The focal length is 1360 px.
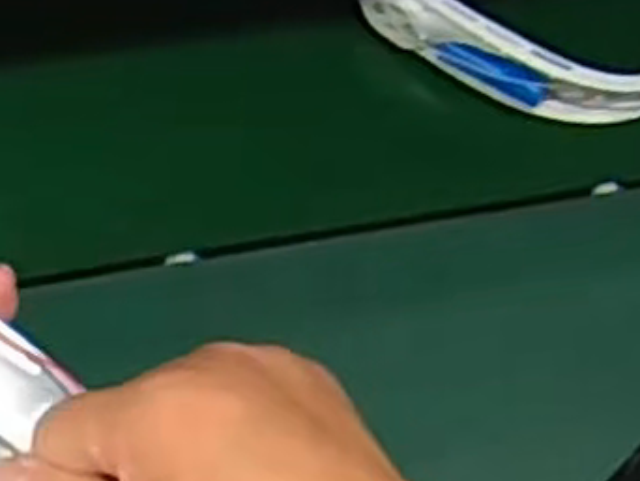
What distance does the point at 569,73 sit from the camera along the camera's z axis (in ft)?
2.634

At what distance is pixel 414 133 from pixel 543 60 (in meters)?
0.142

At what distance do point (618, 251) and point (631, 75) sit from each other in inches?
4.54

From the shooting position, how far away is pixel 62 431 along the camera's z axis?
0.357 metres

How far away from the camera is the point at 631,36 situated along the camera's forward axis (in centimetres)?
82.0

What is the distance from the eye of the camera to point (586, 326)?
863 mm

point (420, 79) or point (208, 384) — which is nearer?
point (208, 384)

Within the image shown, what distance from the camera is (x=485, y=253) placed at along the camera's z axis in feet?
2.678

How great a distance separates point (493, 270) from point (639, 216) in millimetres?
102

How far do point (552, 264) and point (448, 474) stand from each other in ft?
0.479

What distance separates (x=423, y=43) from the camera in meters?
0.817

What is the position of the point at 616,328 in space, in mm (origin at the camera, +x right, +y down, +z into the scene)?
(191, 57, 877)

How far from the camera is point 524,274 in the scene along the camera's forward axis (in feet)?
2.731

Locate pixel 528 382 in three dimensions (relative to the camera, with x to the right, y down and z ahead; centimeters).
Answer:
(13.1, 8.9, 85.6)

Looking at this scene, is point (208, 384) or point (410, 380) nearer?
point (208, 384)

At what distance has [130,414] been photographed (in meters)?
0.344

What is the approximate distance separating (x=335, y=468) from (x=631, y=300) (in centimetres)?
57.8

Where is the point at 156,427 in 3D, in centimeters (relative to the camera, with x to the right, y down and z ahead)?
(-4.1, 4.7, 33.9)

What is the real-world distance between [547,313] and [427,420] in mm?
101

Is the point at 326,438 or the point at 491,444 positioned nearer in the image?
the point at 326,438

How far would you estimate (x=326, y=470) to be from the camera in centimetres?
34.2
